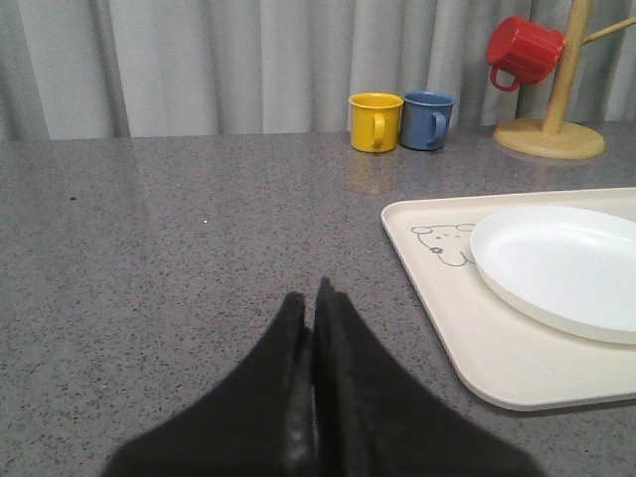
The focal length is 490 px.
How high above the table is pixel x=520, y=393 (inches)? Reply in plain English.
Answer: It's 0.0 inches up.
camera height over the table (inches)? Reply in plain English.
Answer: The camera is at 9.7 inches.
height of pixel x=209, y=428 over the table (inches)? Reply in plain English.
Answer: Its height is 7.6 inches.
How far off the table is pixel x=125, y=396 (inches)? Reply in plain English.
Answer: Its height is 0.0 inches.
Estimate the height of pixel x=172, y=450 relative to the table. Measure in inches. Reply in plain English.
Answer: It's 7.7 inches up.
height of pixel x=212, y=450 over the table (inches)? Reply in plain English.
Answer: It's 7.7 inches up.
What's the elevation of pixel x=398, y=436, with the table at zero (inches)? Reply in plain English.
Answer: It's 7.5 inches up.
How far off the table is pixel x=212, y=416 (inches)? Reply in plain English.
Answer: Its height is 7.5 inches.
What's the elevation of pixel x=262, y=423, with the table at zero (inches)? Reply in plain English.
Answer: It's 7.5 inches up.
